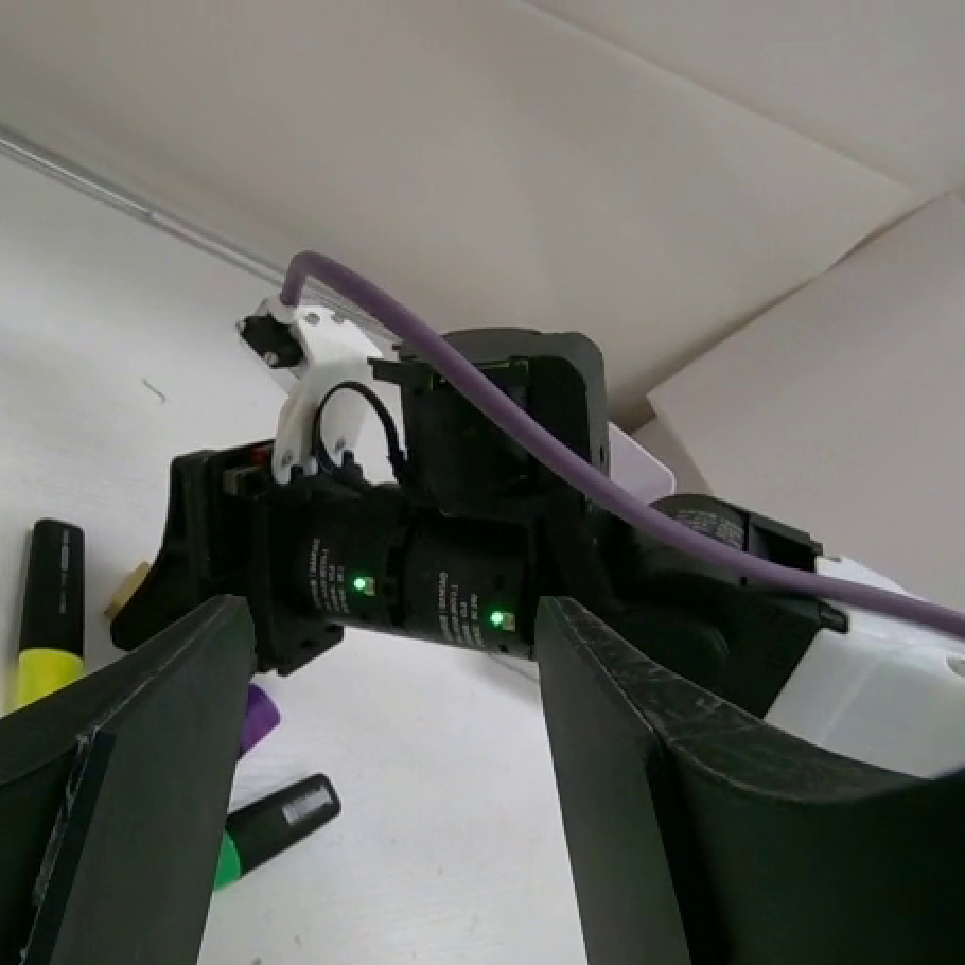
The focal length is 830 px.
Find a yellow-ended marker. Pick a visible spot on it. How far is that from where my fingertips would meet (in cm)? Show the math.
Where the fingertips would meet: pixel (390, 611), depth ≈ 14.9 cm
Yellow-ended marker: pixel (51, 588), depth ≈ 37.2 cm
Ahead = object depth - fingertip depth = 37.2 - 14.9 = 22.3 cm
Right of the fingertips ≈ -16.2 cm
Down from the fingertips ≈ 1.4 cm
Straight-line distance = √(ahead² + right² + down²) = √(22.3² + (-16.2)² + 1.4²) = 27.6 cm
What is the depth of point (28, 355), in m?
0.455
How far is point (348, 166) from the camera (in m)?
0.651
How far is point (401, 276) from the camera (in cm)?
76.7
